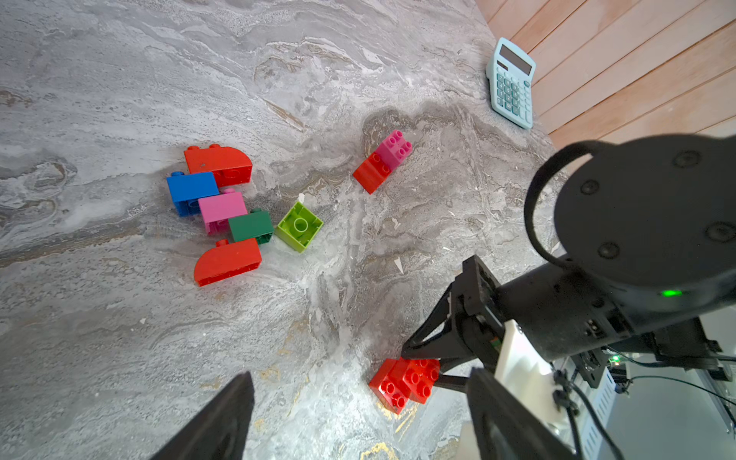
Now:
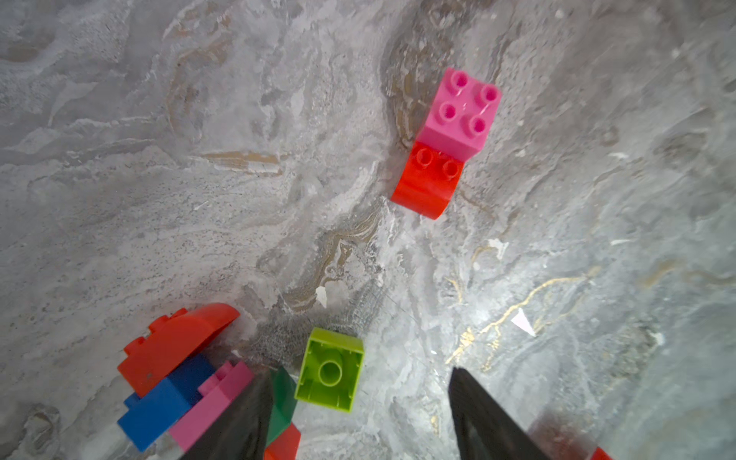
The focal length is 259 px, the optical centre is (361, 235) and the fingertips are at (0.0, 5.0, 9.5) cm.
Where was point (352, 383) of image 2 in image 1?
[309, 239]
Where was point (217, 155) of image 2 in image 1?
[272, 104]
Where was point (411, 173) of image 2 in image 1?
[366, 162]
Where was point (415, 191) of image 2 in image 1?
[366, 172]
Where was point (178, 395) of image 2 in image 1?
[215, 183]
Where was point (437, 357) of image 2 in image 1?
[352, 261]
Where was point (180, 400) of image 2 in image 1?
[215, 186]
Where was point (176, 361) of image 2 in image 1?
[222, 167]
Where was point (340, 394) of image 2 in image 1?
[300, 240]
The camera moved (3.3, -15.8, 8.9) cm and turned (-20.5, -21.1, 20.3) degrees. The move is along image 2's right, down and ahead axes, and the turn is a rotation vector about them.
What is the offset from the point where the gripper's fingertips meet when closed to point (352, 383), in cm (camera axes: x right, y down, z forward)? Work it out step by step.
Same point in image 1: (309, 239)
Lens distortion: small
With the camera's turn undone = (309, 239) rotated by (20.5, 21.1, -20.3) degrees = (392, 146)
Shift in y = 146 - 383 = -237 px
Pixels from centre = 146 - 235 = -89 px
Depth = (focal length * move down - pixels from centre * move ahead) / shift = (259 * (-15.8) - (-89) * 8.9) / (-237) = (-4092.2 - (-792.1)) / (-237) = -3300.1 / (-237) = 13.9 cm
Right of the camera: about -0.5 cm
Down from the camera: about 7.5 cm
From the fingertips = (right, down, depth) - fingertips = (-0.5, 7.5, 13.9) - (0.0, 5.0, 9.5) = (-0.5, 2.5, 4.4) cm
Would the fingertips close on that exact spot? no
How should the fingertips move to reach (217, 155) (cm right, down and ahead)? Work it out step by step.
Same point in image 1: (272, 104)
Lens distortion: small, but non-square pixels can throw off triangulation
Depth: about 16.3 cm
Right of the camera: about -9.1 cm
Down from the camera: about -4.7 cm
From the fingertips = (right, down, depth) - fingertips = (-9.1, -4.7, 16.3) - (0.0, 5.0, 9.5) = (-9.1, -9.7, 6.8) cm
Would the fingertips close on that exact spot? no
